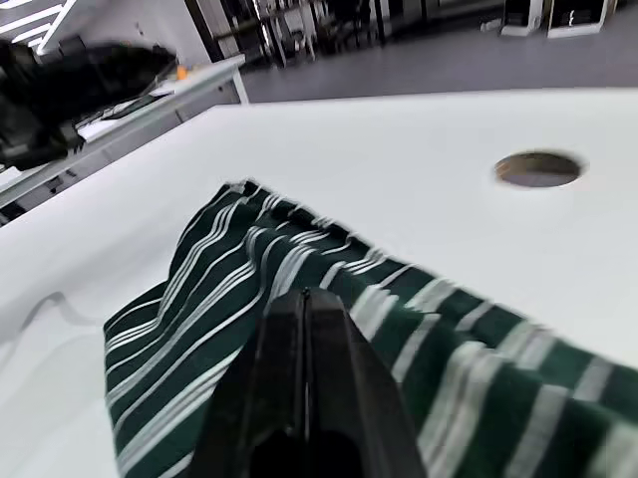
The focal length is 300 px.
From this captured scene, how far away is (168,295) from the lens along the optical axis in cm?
23.5

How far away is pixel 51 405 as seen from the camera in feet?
0.744

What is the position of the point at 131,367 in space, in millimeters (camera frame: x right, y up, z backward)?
(-126, -74, -206)

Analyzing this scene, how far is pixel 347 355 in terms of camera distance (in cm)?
6.4

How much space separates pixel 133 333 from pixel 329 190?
0.219m

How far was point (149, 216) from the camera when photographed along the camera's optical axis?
1.388 ft

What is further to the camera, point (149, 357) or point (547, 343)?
point (149, 357)

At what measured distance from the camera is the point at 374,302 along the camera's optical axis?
0.483 ft

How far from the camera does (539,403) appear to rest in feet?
0.351

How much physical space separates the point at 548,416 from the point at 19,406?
351 millimetres

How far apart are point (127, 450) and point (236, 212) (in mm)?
172

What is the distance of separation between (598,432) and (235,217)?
0.240 metres

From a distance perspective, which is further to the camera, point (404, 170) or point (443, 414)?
point (404, 170)

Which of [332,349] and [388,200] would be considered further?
[388,200]

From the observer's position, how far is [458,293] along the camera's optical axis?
0.549ft

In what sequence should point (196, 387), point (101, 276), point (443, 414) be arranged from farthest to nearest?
point (101, 276) > point (196, 387) > point (443, 414)

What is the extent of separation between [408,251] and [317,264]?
0.277ft

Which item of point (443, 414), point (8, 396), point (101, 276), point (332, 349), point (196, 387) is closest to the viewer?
point (332, 349)

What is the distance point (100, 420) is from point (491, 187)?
1.101 ft

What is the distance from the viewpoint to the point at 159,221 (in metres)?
0.400

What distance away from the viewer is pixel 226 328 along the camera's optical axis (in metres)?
0.182

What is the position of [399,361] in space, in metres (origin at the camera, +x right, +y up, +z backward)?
(0.036, -0.044, -0.130)

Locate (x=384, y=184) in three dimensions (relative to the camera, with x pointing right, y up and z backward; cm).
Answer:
(6.6, 7.2, -29.4)
